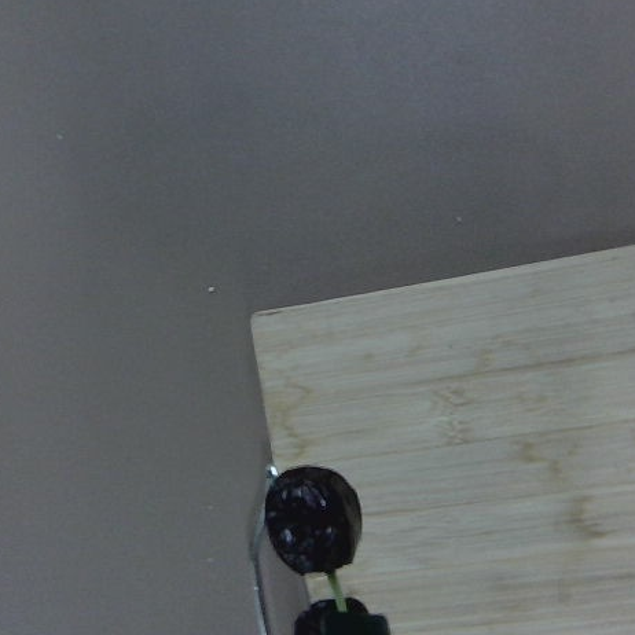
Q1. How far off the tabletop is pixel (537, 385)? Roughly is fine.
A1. 0.02 m

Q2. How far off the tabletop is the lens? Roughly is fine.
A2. 0.27 m

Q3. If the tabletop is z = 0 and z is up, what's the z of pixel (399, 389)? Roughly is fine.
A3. 0.02 m

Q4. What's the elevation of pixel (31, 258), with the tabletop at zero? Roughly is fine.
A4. 0.00 m

